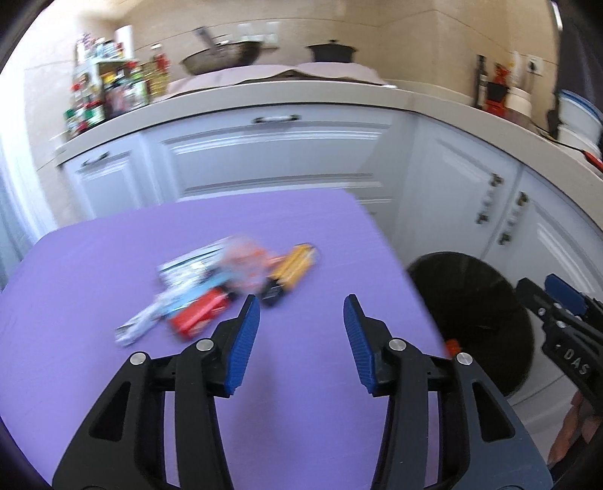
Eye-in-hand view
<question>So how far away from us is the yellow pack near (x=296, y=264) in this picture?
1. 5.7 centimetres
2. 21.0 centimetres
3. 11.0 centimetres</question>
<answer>2. 21.0 centimetres</answer>
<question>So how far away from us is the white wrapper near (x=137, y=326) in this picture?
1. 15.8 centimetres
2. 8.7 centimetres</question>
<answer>1. 15.8 centimetres</answer>
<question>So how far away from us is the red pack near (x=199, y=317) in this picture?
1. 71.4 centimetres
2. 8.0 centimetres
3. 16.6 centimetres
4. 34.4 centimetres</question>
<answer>3. 16.6 centimetres</answer>
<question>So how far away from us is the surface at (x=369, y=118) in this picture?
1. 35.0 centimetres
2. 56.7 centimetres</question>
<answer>2. 56.7 centimetres</answer>
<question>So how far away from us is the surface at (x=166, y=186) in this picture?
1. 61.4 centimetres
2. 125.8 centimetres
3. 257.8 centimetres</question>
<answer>1. 61.4 centimetres</answer>
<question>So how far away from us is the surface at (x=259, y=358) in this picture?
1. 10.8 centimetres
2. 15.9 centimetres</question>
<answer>2. 15.9 centimetres</answer>
